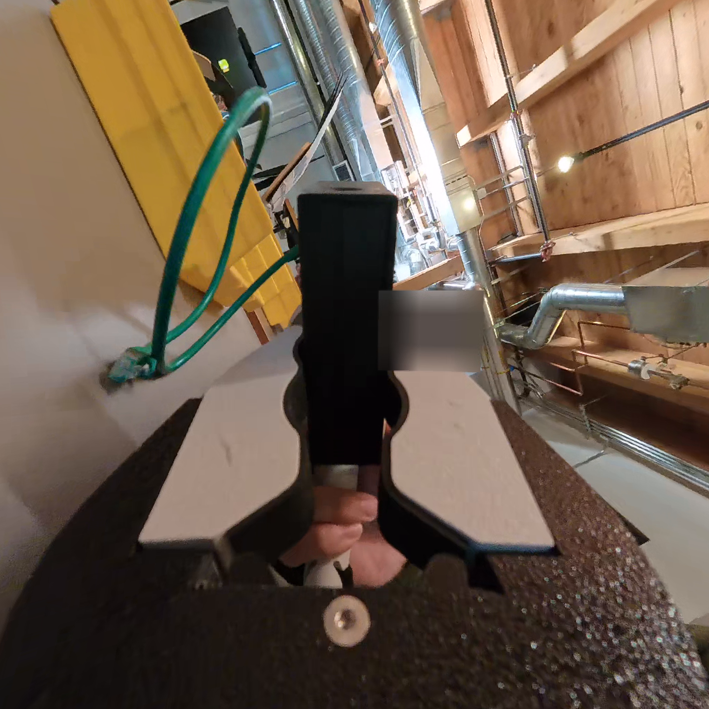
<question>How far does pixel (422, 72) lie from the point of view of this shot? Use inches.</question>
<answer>134.8</answer>
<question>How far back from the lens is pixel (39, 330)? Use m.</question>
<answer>0.139</answer>
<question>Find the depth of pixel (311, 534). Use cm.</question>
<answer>18.1</answer>
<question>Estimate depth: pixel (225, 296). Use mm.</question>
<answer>430</answer>
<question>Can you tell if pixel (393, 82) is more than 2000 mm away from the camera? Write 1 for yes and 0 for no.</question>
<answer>1</answer>
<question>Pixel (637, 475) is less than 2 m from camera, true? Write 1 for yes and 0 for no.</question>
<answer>0</answer>
